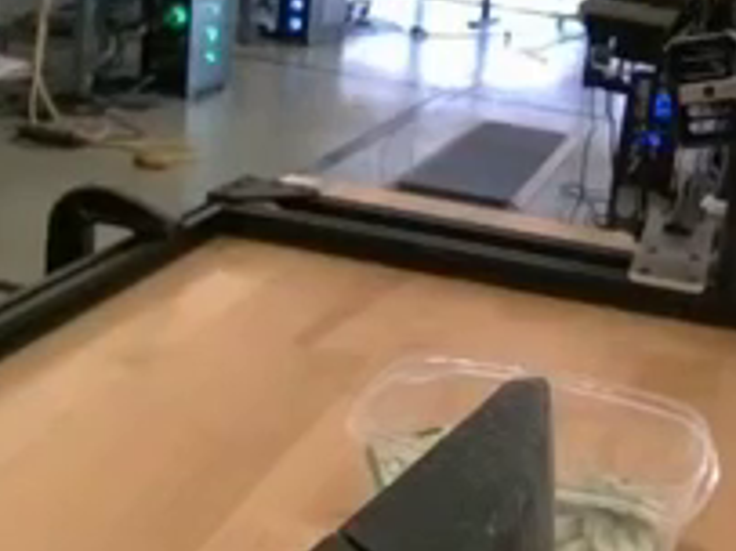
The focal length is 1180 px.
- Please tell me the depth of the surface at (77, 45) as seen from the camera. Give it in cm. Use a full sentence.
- The surface at (77, 45) has a depth from the camera of 429.2 cm.
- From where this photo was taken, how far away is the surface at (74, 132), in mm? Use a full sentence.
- The camera is separated from the surface at (74, 132) by 4138 mm.
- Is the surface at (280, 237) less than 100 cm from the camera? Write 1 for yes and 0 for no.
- 1
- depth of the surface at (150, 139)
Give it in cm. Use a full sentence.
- The estimated depth of the surface at (150, 139) from the camera is 408.4 cm.
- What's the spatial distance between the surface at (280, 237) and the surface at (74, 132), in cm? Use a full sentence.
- Between the surface at (280, 237) and the surface at (74, 132), the distance is 346.3 cm.
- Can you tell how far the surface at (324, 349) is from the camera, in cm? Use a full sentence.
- The distance from the camera to the surface at (324, 349) is 65.3 cm.
